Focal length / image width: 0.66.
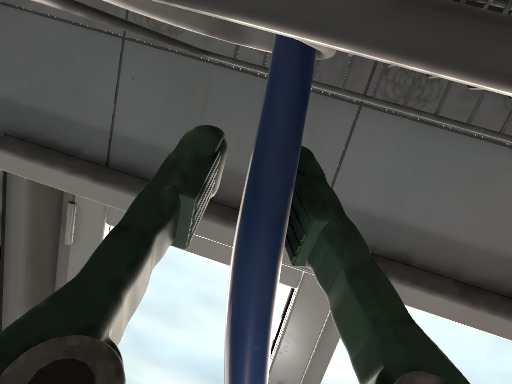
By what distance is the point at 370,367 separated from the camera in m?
0.08

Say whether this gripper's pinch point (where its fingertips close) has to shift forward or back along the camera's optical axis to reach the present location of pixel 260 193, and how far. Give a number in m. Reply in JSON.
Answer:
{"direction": "back", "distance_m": 0.032}

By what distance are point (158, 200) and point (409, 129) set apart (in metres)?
0.37

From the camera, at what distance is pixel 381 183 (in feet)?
1.35

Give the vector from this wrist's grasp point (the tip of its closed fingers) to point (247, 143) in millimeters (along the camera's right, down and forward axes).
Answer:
(-7, -52, 294)

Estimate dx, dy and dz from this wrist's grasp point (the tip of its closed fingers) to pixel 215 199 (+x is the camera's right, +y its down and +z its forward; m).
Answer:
(-0.051, 0.019, 0.322)

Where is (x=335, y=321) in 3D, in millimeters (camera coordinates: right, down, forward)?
(22, 36, 94)

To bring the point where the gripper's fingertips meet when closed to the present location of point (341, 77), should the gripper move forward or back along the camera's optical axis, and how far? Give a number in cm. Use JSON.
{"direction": "forward", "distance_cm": 25.3}

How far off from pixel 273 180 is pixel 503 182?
1.302 ft

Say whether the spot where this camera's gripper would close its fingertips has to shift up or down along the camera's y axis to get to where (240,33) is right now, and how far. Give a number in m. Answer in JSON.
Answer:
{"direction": "up", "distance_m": 0.051}

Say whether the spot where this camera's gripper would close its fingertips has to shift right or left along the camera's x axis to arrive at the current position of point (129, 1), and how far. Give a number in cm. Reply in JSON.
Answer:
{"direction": "left", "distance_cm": 3.9}

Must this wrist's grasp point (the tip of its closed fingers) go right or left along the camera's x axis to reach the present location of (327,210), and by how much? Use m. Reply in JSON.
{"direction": "right", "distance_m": 0.026}

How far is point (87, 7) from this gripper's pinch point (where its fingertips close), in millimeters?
119

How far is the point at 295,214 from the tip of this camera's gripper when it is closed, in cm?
3.3

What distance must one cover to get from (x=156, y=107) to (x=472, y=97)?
0.37 meters

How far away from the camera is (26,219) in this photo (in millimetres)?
546

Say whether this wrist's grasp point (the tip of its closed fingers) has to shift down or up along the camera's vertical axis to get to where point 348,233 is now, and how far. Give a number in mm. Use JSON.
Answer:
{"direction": "down", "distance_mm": 22}

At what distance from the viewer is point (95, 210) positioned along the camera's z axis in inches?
22.90

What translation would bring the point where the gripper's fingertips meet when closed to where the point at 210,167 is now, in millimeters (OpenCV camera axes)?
(-11, 1, -26)

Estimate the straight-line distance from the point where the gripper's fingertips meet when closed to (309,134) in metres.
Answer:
0.29
